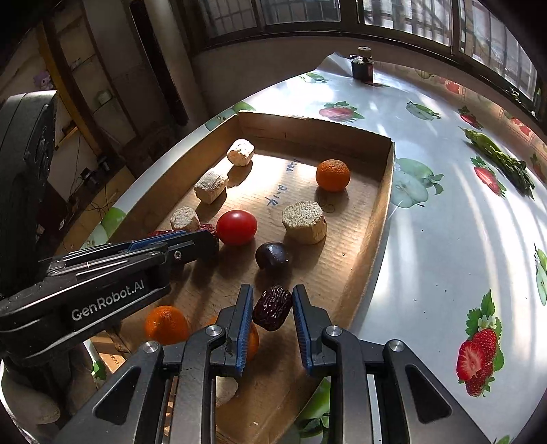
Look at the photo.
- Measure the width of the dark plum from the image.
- 0.023 meters.
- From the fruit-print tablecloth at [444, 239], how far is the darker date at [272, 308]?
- 0.166 meters.
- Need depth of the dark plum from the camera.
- 0.139 meters.
